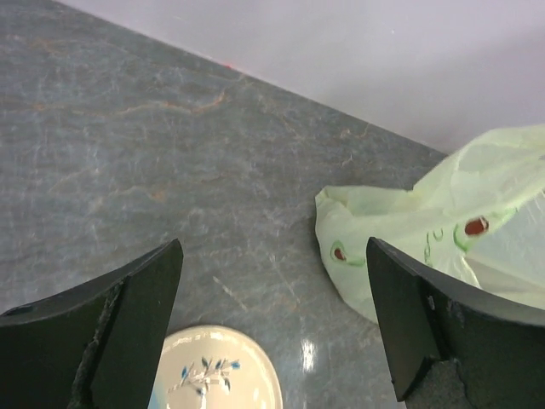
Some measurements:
**Question:** Fingertips to the plate at pixel [217, 375], what's the distance? Reply in plain English.
**Answer:** Distance from the fingertips to the plate at pixel [217, 375]: 33.4 cm.

**Question:** What is the lateral distance, with direction, from the gripper tips to the bag at pixel [426, 225]? Answer in a sentence.
**Answer:** In the left-right direction, the bag at pixel [426, 225] is displaced from the claw by 15.1 cm to the right.

**Question:** What is the forward (approach-axis) distance from the jaw tips to the bag at pixel [426, 225]? Answer in a sentence.
**Answer:** Along the gripper's pointing direction, the bag at pixel [426, 225] lies ahead of the fingertips by 11.6 cm.

